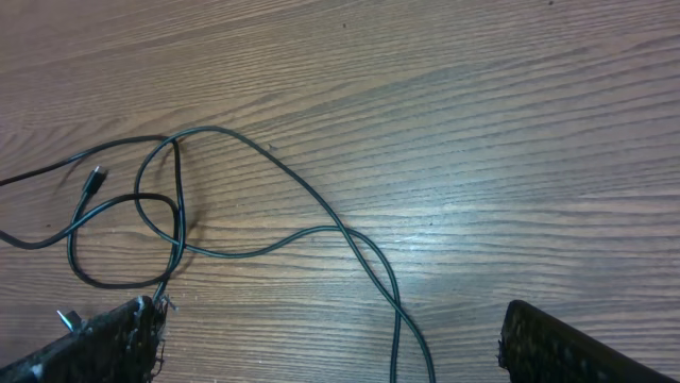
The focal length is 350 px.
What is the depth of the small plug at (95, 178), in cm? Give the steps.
Actual size: about 3.0 cm
Endpoints: (88, 193), (102, 167)
Size in pixels = sqrt((102 - 88)^2 + (193 - 167)^2) = 30 px
Depth = focal length * actual size / size in pixels = 350 * 3.0 / 30 = 35.0 cm
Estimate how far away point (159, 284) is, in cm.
31.1
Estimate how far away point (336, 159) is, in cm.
30.0
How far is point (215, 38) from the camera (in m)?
0.365
